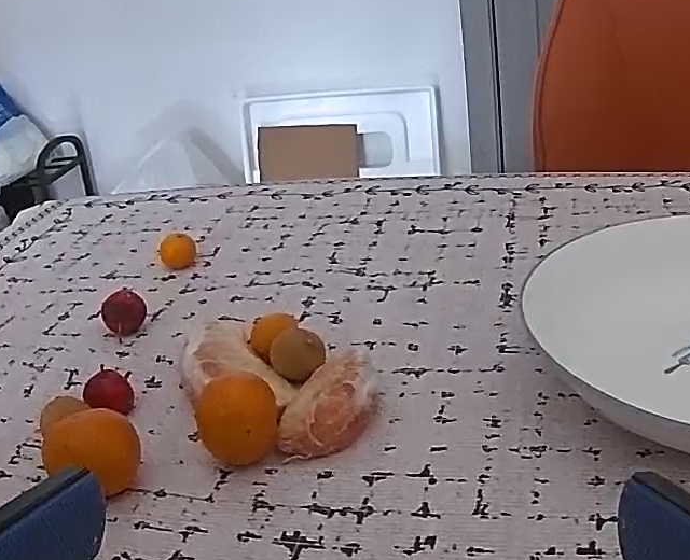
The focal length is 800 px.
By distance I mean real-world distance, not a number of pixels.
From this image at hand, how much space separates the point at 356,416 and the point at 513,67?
5.053 feet

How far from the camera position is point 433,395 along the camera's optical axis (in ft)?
1.201

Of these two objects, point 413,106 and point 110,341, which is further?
point 413,106

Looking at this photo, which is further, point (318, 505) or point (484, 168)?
point (484, 168)

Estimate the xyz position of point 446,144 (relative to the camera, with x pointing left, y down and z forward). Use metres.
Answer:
(-0.238, -0.318, 1.865)

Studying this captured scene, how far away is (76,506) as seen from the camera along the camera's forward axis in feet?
0.385

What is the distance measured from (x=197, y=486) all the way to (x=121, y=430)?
0.131ft

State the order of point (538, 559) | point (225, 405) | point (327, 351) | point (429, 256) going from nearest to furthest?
point (538, 559), point (225, 405), point (327, 351), point (429, 256)

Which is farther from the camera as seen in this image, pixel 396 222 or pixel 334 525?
pixel 396 222

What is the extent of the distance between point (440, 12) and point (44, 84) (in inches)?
41.83

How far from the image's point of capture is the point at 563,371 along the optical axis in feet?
1.008

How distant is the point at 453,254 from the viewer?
499 mm

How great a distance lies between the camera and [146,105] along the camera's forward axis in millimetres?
1983

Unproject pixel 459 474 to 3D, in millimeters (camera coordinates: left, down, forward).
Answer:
(-46, 78, 313)

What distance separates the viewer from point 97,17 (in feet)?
6.259

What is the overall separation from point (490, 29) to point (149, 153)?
0.920m

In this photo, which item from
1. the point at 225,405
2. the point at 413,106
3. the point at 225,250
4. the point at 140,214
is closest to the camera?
the point at 225,405

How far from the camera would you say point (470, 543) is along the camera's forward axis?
278 millimetres

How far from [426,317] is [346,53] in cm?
149.6

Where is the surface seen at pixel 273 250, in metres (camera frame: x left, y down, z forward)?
(0.048, -0.020, 0.537)

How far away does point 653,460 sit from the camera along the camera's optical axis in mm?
305

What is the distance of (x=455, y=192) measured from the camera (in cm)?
60.1

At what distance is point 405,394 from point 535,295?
76 mm
